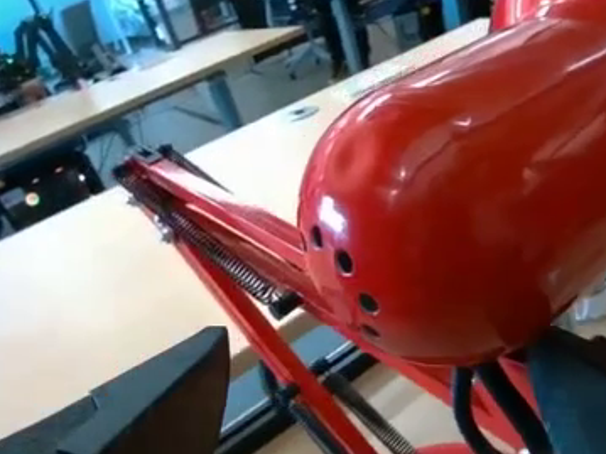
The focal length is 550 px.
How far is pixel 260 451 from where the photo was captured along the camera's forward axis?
42.4cm

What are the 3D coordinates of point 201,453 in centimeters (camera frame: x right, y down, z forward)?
(-1.6, 3.7, 8.9)

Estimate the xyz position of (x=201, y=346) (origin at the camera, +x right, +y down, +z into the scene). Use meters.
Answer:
(-0.017, 0.020, 0.093)

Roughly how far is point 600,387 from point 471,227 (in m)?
0.032

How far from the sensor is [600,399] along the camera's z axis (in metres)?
0.079

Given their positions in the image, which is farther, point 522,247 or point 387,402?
point 387,402

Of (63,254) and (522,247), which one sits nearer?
(522,247)

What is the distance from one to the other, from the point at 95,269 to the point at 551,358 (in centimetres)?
82.9

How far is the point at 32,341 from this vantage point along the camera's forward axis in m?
0.701

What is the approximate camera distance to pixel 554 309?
8.7 cm

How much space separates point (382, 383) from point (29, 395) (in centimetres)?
39.4

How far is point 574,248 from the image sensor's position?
82 millimetres

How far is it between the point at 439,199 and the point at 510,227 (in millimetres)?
11

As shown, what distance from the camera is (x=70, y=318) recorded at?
72.6 cm

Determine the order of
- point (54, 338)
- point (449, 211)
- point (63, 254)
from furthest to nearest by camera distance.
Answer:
1. point (63, 254)
2. point (54, 338)
3. point (449, 211)

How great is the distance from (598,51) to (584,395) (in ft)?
0.193

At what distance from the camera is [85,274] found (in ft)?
2.758

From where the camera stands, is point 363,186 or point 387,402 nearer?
point 363,186

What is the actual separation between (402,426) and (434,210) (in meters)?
0.363

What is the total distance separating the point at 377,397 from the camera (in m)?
0.438

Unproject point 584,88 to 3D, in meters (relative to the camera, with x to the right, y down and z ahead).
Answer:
(0.046, -0.023, 0.088)

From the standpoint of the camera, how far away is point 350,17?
11.634ft

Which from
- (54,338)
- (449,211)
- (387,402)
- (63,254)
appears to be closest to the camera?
(449,211)
